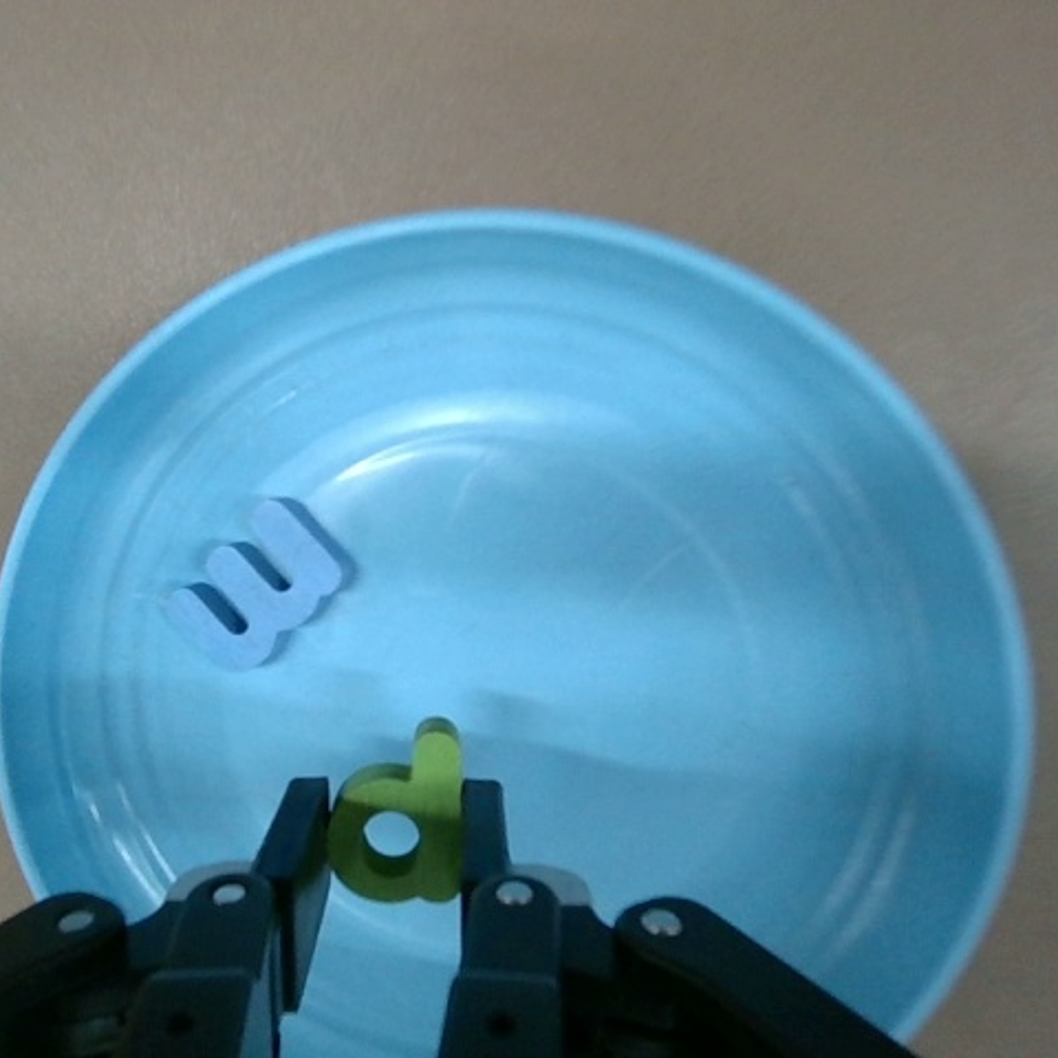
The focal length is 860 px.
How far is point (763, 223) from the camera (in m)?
0.169
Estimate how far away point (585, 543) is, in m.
0.177
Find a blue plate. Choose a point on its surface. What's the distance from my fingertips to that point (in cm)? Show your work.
Where the fingertips would meet: pixel (392, 861), depth ≈ 16.4 cm
Blue plate: pixel (662, 541), depth ≈ 17.6 cm
Ahead = object depth - fingertip depth = 17.6 - 16.4 = 1.2 cm
Right of the fingertips ≈ 5.5 cm
Down from the fingertips ≈ -6.2 cm
Distance = √(ahead² + right² + down²) = √(1.2² + 5.5² + (-6.2)²) = 8.4 cm
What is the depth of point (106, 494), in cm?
17.5
